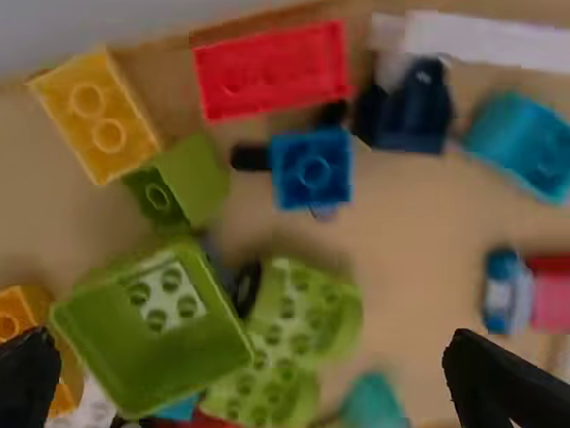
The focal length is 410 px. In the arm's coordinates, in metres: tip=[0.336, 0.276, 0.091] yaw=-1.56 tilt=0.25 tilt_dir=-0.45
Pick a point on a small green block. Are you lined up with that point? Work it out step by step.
Small green block: pixel (192, 181)
Spot straight below the gripper: (223, 221)
Offset right in the image ≈ -0.014 m
Offset up in the image ≈ 0.025 m
Image right, in the arm's axes = (cos(yaw), sin(yaw)) = (cos(-1.56), sin(-1.56)) = (0.011, -1.000)
Image up, in the arm's axes = (-sin(yaw), cos(yaw)) = (1.000, 0.011)
Move = offset right × image right + offset up × image up = -0.014 × (0.011, -1.000) + 0.025 × (1.000, 0.011) = (0.025, 0.014) m
New position = tip + move = (0.336, 0.276) + (0.025, 0.014) = (0.361, 0.290) m
Distance to move = √(0.025² + 0.014²) = 0.029 m
Lined up (within 0.02 m)? 0.029 ≥ 0.02, so no
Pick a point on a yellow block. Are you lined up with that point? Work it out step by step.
Yellow block: pixel (96, 116)
Spot straight below the gripper: (223, 221)
Offset right in the image ≈ -0.051 m
Offset up in the image ≈ 0.054 m
Image right, in the arm's axes = (cos(yaw), sin(yaw)) = (cos(-1.56), sin(-1.56)) = (0.011, -1.000)
Image up, in the arm's axes = (-sin(yaw), cos(yaw)) = (1.000, 0.011)
Move = offset right × image right + offset up × image up = -0.051 × (0.011, -1.000) + 0.054 × (1.000, 0.011) = (0.053, 0.052) m
New position = tip + move = (0.336, 0.276) + (0.053, 0.052) = (0.389, 0.328) m
Distance to move = √(0.053² + 0.052²) = 0.074 m
Lined up (within 0.02 m)? 0.074 ≥ 0.02, so no
